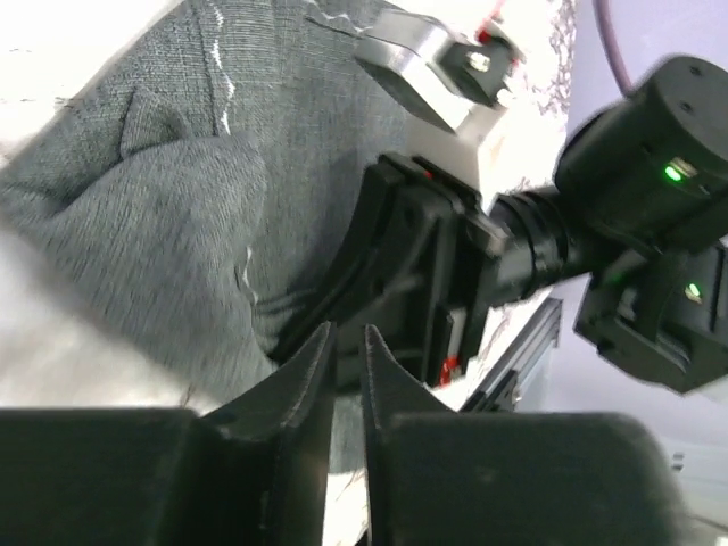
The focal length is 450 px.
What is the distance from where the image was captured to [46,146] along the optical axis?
0.14 meters

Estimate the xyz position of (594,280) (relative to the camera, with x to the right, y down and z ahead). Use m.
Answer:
(0.130, 0.001, 0.253)

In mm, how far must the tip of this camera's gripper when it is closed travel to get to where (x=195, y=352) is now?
61

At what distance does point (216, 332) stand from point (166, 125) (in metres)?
0.08

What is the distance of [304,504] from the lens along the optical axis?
6.9 centimetres

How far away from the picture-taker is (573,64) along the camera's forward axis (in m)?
0.60

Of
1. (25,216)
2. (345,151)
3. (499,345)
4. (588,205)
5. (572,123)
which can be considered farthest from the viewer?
(572,123)

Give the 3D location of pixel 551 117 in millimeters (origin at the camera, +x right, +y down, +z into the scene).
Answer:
(228, -199, 548)

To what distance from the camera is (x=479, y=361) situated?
49.3cm

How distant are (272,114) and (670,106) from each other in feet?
0.53

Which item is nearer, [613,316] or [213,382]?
[213,382]

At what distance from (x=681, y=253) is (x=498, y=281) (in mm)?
86

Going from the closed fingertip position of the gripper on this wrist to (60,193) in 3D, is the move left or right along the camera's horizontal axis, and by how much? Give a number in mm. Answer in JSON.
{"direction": "left", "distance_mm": 91}

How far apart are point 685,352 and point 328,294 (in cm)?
18.0

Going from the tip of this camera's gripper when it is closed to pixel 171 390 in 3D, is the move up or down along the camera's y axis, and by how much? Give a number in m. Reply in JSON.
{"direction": "down", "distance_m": 0.028}

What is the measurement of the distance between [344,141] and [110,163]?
126mm

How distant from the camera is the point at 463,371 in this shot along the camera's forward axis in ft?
0.71

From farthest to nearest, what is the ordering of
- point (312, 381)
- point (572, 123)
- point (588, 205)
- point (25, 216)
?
point (572, 123) → point (588, 205) → point (25, 216) → point (312, 381)

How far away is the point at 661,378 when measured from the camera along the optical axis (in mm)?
228

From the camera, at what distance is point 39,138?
5.25 inches

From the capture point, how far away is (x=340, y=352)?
20.1 centimetres

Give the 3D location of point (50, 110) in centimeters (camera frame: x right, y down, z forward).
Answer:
(-9.7, -5.1, 13.4)

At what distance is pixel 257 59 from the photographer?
0.625ft

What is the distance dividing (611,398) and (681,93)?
70.0cm

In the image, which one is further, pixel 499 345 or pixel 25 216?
pixel 499 345

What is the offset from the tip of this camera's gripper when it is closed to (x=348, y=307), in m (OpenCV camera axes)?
(-0.002, -0.006, 0.046)
